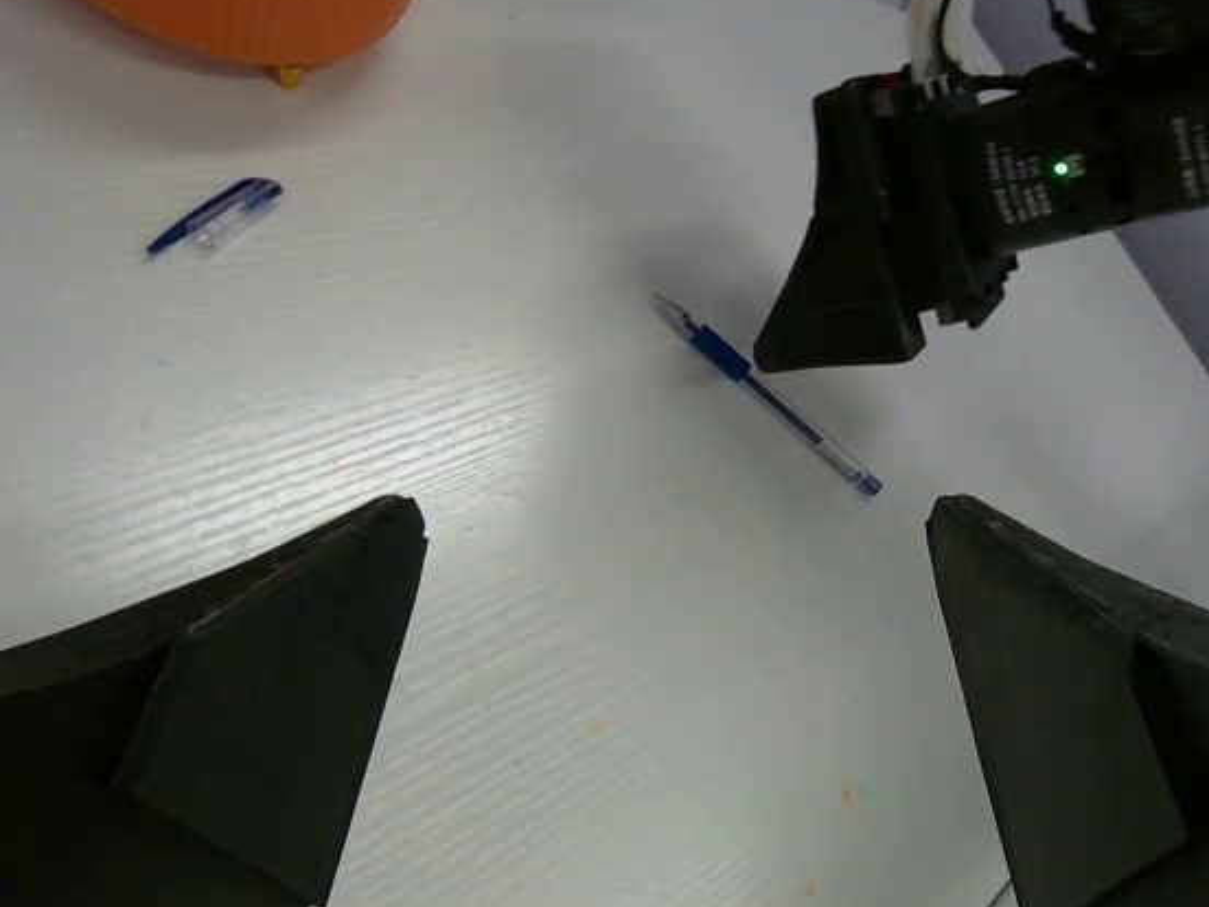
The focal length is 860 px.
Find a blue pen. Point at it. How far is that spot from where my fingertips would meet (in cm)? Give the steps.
Where the fingertips would meet: at (673, 511), depth ~ 14.9 cm
Blue pen: at (704, 338), depth ~ 38.3 cm
Forward = object depth - fingertip depth = 38.3 - 14.9 = 23.4 cm
Right of the fingertips ~ 0.4 cm
Down from the fingertips ~ -5.1 cm
Straight-line distance = sqrt(forward**2 + right**2 + down**2) = sqrt(23.4**2 + 0.4**2 + (-5.1)**2) = 24.0 cm
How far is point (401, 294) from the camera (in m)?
0.319
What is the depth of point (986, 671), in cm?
12.1
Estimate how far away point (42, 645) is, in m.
0.084
